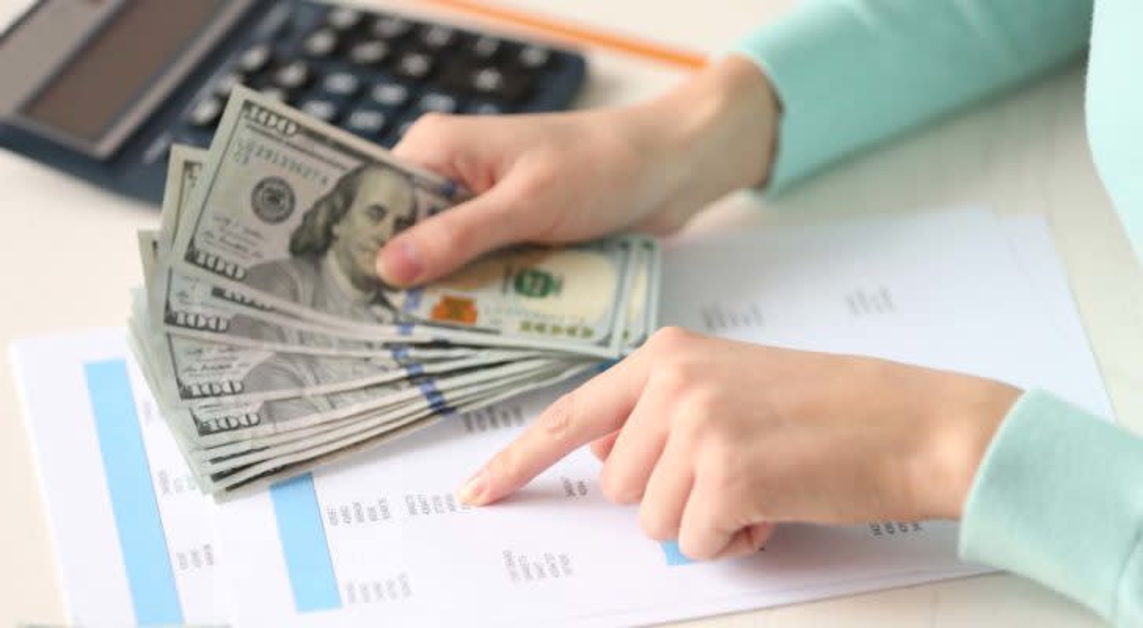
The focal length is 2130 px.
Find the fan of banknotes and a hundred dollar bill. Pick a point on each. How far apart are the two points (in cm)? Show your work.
Fan of banknotes: at (324, 314), depth ≈ 68.1 cm
Hundred dollar bill: at (336, 226), depth ≈ 69.6 cm
Gap across the image ≈ 2.9 cm
Depth gap = 69.6 - 68.1 = 1.5 cm
Total distance = √(gap across the image² + depth gap²) = √(2.9² + 1.5²) = 3.3 cm
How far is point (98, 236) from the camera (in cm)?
72.4
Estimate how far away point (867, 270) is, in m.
0.717
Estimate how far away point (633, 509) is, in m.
0.637
